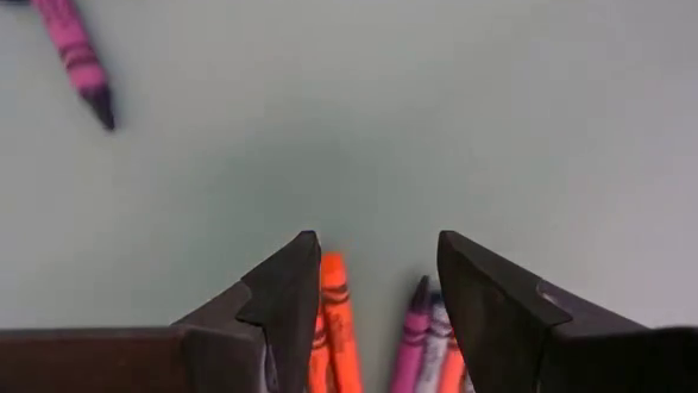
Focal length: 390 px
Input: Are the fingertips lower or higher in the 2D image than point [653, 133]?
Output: lower
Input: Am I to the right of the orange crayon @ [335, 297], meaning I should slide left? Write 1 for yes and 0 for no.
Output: 1
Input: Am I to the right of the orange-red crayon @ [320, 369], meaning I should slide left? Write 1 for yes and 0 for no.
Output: 1
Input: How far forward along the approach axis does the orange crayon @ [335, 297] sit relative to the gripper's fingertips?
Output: 2.8 cm
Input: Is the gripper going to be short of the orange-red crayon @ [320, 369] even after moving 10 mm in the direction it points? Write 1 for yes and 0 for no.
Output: 1
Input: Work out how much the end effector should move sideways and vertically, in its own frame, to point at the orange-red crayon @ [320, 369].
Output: left by 1.9 cm, down by 6.5 cm
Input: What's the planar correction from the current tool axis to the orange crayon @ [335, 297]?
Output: left by 1.3 cm, down by 3.7 cm
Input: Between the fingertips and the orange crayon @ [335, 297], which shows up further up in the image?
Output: the fingertips
